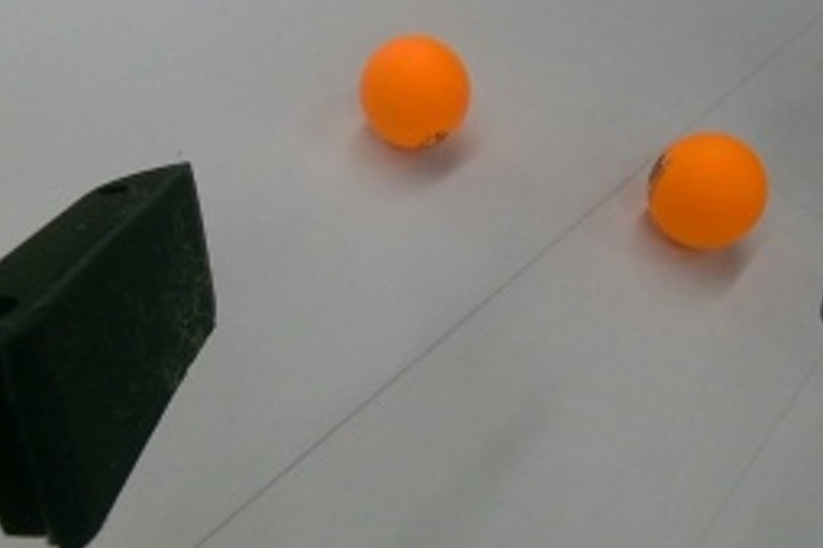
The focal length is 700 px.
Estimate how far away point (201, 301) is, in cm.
9.4
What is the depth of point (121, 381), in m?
0.075
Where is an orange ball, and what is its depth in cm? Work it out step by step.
Location: (708, 185)
Endpoints: (650, 190), (766, 190)
Size in pixels = 766 - 650 = 116 px
True size ≈ 3.8 cm
Distance from the camera = focal length * true size / size in pixels = 700 * 3.8 / 116 = 22.9 cm
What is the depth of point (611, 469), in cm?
19.8
